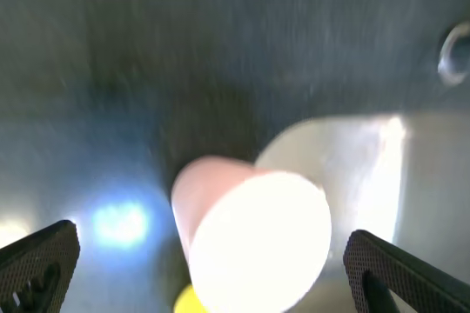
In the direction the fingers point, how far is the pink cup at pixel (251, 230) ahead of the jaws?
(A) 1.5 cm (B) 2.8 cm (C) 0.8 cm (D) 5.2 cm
B
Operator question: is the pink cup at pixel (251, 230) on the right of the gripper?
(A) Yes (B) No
A
